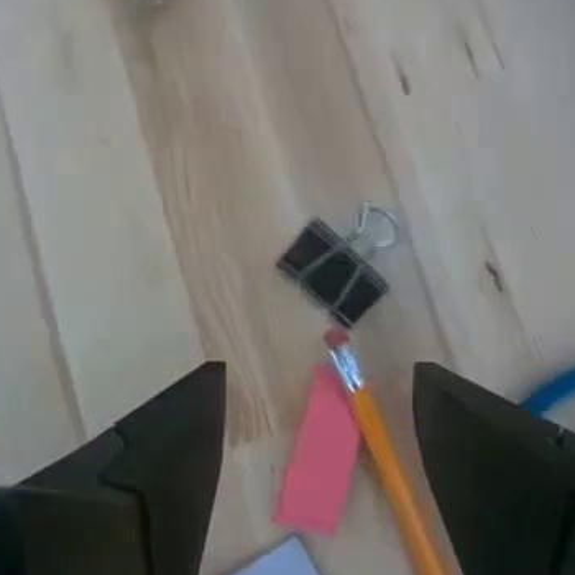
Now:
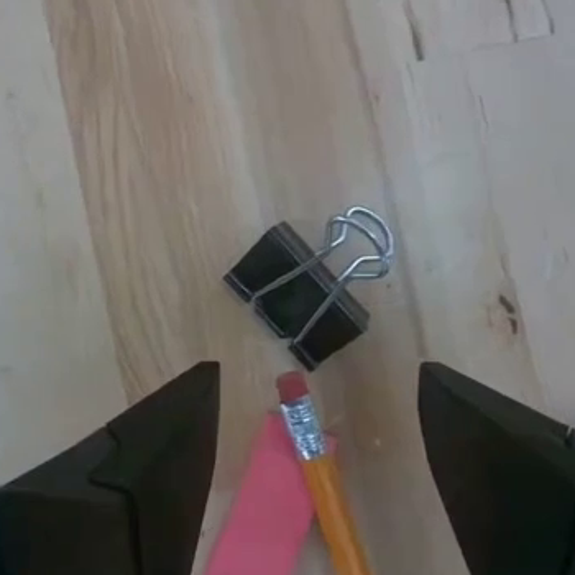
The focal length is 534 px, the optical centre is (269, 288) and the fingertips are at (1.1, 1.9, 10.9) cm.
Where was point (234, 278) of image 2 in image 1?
[285, 263]
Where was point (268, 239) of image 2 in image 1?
[307, 231]
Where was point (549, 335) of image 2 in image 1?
[528, 290]
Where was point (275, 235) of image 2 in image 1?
[311, 229]
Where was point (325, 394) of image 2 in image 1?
[362, 346]
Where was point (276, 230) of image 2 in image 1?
[312, 225]
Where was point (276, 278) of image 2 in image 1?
[316, 260]
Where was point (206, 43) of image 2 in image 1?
[248, 92]
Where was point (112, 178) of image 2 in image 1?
[185, 197]
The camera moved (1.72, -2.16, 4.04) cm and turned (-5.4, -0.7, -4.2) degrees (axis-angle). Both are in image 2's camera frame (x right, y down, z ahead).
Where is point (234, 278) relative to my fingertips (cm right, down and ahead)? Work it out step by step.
Same point in image 1: (285, 263)
Lens distortion: small
Corrected for the turn = (285, 263) rotated by (5.4, 0.7, 4.2) degrees = (295, 214)
Parallax in y = 214 - 278 = -64 px
Pixels from centre = 214 - 288 = -74 px
Depth = (focal length · move down - pixels from centre · move ahead) / parallax = (534 · (-2.16) - (-74) · 4.04) / (-64) = (-1153.44 - (-298.96)) / (-64) = -854.48 / (-64) = 13.4 cm
Right of the camera = (x - centre x) · depth / focal length = (234 - 269) · 13.4 / 534 = -0.9 cm
Down from the camera = (y - centre y) · depth / focal length = (278 - 288) · 13.4 / 534 = -0.3 cm
From the fingertips = (right, down, depth) - fingertips = (-0.9, -0.3, 13.4) - (1.1, 1.9, 10.9) = (-2.0, -2.2, 2.5) cm
Would closing now pinch that exact spot? no
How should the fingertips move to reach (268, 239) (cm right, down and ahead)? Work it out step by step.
Same point in image 1: (307, 231)
Lens distortion: small
Corrected for the turn = (307, 231) rotated by (5.4, 0.7, 4.2) degrees = (320, 183)
Parallax in y = 183 - 239 = -56 px
Pixels from centre = 183 - 288 = -105 px
Depth = (focal length · move down - pixels from centre · move ahead) / parallax = (534 · (-2.16) - (-105) · 4.04) / (-56) = (-1153.44 - (-424.2)) / (-56) = -729.24 / (-56) = 13.0 cm
Right of the camera = (x - centre x) · depth / focal length = (268 - 269) · 13.0 / 534 = 0.0 cm
Down from the camera = (y - centre y) · depth / focal length = (239 - 288) · 13.0 / 534 = -1.2 cm
From the fingertips = (right, down, depth) - fingertips = (0.0, -1.2, 13.0) - (1.1, 1.9, 10.9) = (-1.1, -3.1, 2.1) cm
Would closing now pinch that exact spot? no
